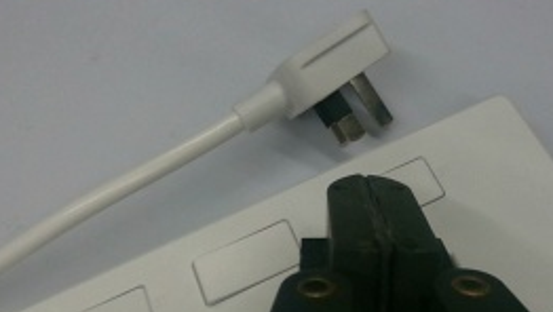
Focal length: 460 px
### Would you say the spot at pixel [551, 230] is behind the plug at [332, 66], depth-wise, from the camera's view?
No.

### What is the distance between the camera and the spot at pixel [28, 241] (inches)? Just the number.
5.7

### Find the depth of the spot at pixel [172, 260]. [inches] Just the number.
5.2

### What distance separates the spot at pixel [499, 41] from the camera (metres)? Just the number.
0.179

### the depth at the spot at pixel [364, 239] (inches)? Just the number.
3.1

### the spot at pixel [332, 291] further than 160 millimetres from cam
No.

